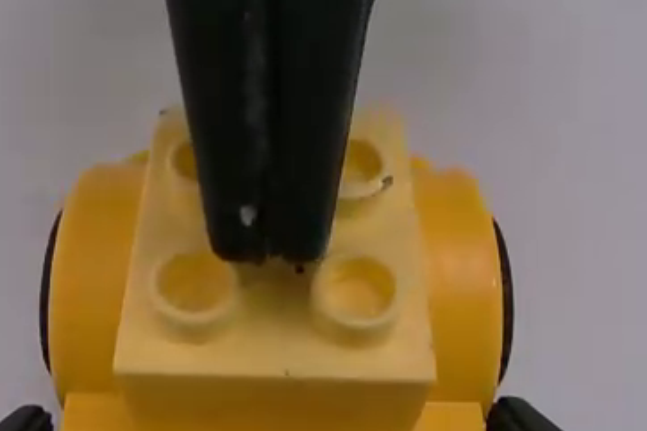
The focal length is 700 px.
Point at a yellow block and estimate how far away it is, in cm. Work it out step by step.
Position in the image: (268, 353)
Opposite edges: (127, 278), (422, 278)
Size in pixels = 422 − 127 = 295 px
Real size ≈ 3.1 cm
Distance = focal length × real size ÷ size in pixels = 700 × 3.1 ÷ 295 = 7.4 cm
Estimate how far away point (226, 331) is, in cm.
7.2
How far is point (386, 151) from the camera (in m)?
0.08
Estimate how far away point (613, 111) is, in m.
0.14
